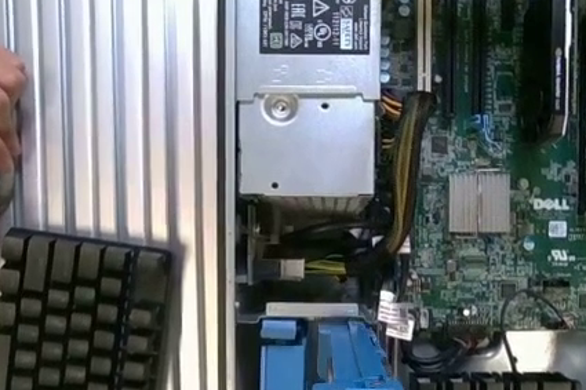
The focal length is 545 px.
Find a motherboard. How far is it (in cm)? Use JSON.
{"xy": [546, 172], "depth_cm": 39.6}
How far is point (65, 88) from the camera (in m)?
0.420
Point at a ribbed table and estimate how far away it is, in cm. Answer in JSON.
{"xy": [162, 103], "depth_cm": 42.0}
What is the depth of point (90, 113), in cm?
42.0
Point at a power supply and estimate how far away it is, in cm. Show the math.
Pixel: (305, 76)
Endpoints: (235, 75), (379, 75)
Apparent span = 379 - 235 = 144 px
Actual span ≈ 6.6 cm
Depth = focal length × actual span / apparent span = 545 × 6.6 / 144 = 25.0 cm
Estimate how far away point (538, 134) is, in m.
0.346
